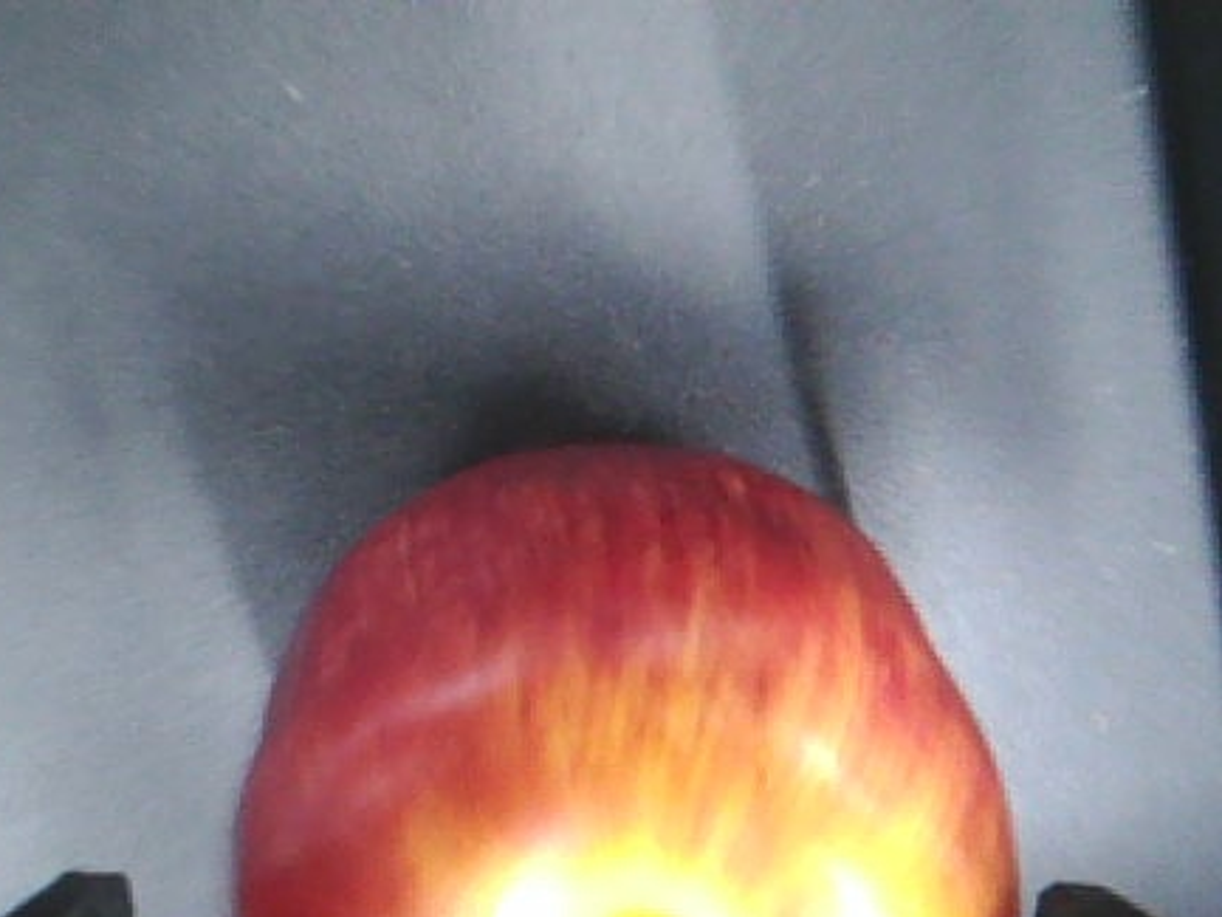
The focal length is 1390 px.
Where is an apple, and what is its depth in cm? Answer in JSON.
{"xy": [627, 881], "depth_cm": 10.7}
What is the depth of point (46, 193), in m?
0.15
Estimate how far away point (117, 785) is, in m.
0.17
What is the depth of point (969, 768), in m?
0.12
